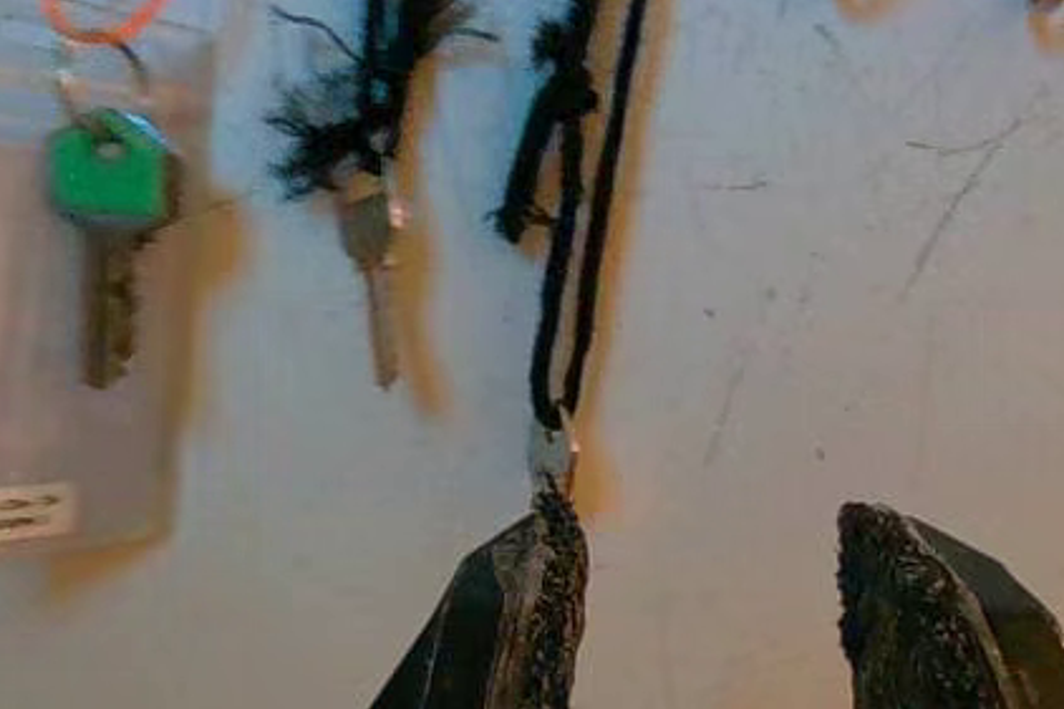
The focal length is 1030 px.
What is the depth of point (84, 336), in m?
0.189
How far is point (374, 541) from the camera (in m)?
0.206
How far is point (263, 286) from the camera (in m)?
0.198
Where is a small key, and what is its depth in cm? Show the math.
Position in the image: (114, 167)
Edge pixels: (109, 109), (124, 373)
Size in pixels = √((124 − 109)² + (373 − 109)²) = 264 px
Real size ≈ 4.8 cm
Distance from the camera = focal length × real size ÷ size in pixels = 1030 × 4.8 ÷ 264 = 18.7 cm
